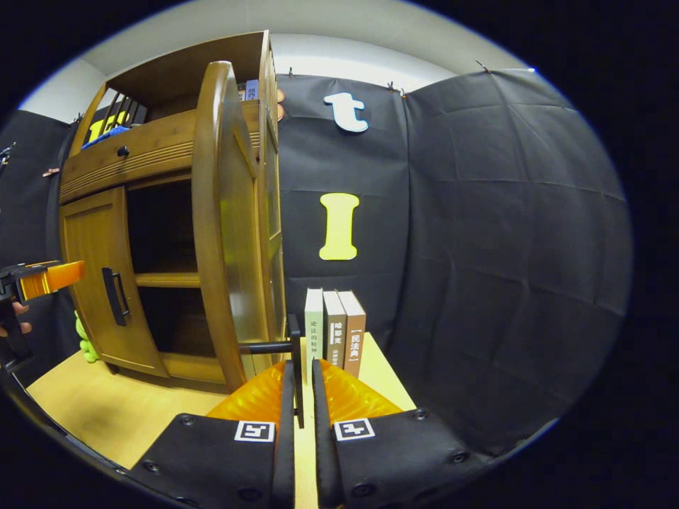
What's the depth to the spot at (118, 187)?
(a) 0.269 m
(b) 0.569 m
a
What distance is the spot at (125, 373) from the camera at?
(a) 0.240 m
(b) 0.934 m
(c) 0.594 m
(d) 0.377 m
d
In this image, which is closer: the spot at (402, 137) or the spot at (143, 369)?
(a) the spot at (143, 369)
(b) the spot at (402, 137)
a
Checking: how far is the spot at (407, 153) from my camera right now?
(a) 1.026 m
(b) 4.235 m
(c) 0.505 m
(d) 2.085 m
a
